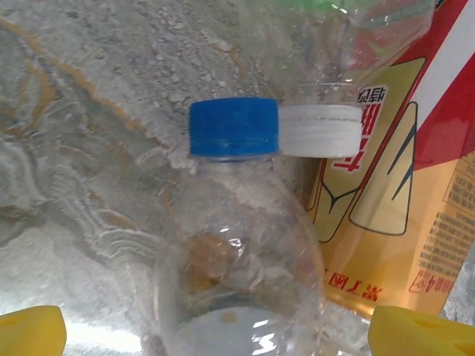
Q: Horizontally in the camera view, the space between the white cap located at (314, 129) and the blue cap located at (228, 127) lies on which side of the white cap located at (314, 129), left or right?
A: left
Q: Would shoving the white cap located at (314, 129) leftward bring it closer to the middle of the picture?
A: yes
